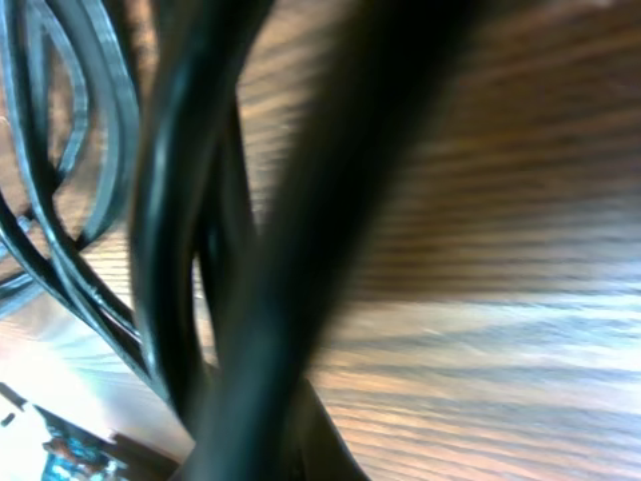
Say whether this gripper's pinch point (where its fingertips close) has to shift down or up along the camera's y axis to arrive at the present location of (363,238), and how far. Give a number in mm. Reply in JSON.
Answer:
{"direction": "up", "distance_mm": 35}

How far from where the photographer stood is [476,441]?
110 millimetres

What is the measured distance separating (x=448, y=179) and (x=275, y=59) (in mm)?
31

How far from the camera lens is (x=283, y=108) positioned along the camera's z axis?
6.9 centimetres

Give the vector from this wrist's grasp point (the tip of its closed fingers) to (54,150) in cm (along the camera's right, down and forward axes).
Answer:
(-6.0, -5.8, 1.1)

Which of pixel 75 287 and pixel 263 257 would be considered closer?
pixel 263 257

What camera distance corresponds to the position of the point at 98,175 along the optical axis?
10.4cm

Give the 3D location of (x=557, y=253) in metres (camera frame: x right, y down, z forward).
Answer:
(0.034, 0.002, 0.066)

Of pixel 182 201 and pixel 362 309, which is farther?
pixel 362 309

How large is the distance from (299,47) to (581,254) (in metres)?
0.049

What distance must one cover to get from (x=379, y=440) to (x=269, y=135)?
0.340 ft

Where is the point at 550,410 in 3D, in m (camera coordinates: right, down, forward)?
(0.046, 0.034, 0.090)

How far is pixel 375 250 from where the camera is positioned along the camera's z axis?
81 mm

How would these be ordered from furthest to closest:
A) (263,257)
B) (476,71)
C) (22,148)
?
1. (22,148)
2. (263,257)
3. (476,71)

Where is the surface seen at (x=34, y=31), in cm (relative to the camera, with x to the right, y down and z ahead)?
(-5.7, -4.1, 8.0)

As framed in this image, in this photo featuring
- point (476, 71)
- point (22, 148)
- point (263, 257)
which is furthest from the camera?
point (22, 148)

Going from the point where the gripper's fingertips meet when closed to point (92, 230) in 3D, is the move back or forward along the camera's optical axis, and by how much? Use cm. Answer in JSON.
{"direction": "forward", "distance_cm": 2.3}

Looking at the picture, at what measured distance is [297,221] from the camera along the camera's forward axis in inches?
3.08

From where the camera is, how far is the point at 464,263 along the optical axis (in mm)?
75

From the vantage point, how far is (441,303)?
8.3 centimetres

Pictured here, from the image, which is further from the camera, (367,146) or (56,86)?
(56,86)

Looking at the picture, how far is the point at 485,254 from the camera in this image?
71mm

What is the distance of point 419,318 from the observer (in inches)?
3.49

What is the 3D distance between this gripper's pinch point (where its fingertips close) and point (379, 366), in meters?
0.026

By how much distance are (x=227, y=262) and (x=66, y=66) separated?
0.176 feet

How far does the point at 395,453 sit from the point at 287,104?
114 mm
